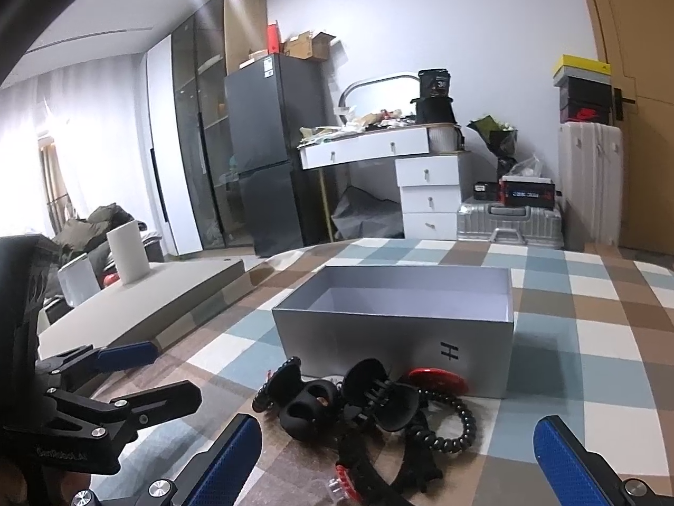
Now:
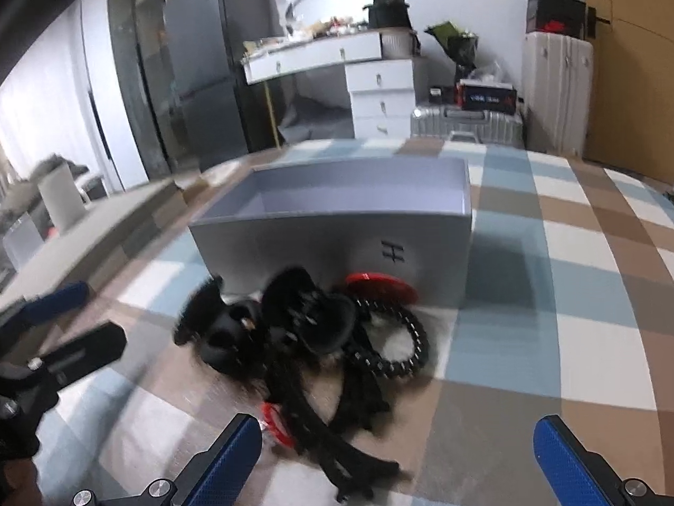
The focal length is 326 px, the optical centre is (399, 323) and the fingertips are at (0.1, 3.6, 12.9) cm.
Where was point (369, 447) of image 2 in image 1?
[423, 505]
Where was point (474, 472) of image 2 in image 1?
out of view
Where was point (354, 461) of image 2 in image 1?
out of view
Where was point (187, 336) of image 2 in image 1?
[266, 405]
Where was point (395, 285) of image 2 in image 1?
[450, 378]
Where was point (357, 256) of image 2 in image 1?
[419, 353]
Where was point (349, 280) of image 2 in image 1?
[412, 373]
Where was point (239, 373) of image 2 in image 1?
[312, 441]
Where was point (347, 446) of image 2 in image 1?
[404, 501]
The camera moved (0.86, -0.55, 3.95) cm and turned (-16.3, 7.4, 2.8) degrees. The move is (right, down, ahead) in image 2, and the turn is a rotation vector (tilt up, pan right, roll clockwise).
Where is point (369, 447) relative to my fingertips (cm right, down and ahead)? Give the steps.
Same point in image 1: (423, 505)
Lens distortion: too large to triangulate
Depth by eye: about 14.2 cm
Right of the camera: about -1.4 cm
Down from the camera: about 5.7 cm
Offset = (right, down, depth) - fingertips = (-1.4, 5.7, 14.2) - (0.1, 3.6, 12.9) = (-1.5, 2.1, 1.3) cm
If I closed now, would that point be between the fingertips? no
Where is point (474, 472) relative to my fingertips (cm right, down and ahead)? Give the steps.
Same point in image 1: out of view, so can't triangulate
Depth by eye: about 13.1 cm
Right of the camera: about 3.3 cm
Down from the camera: about 6.6 cm
Offset = (right, down, depth) - fingertips = (3.3, 6.6, 13.1) - (0.1, 3.6, 12.9) = (3.2, 3.0, 0.2) cm
If I closed now, would that point be between the fingertips? no
